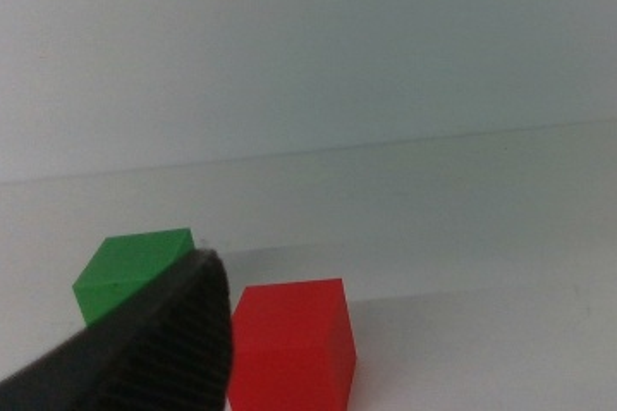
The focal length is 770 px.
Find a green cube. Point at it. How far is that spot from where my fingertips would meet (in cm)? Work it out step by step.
Where the fingertips would meet: pixel (461, 315), depth ≈ 11.9 cm
Green cube: pixel (133, 257), depth ≈ 43.4 cm
Forward = object depth - fingertip depth = 43.4 - 11.9 = 31.5 cm
Right of the fingertips ≈ -16.3 cm
Down from the fingertips ≈ 5.2 cm
Total distance = √(forward² + right² + down²) = √(31.5² + (-16.3)² + 5.2²) = 35.8 cm
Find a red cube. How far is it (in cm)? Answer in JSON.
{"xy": [293, 327], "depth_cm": 34.9}
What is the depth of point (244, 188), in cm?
61.2
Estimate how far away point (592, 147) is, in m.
0.607
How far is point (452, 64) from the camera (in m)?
0.629
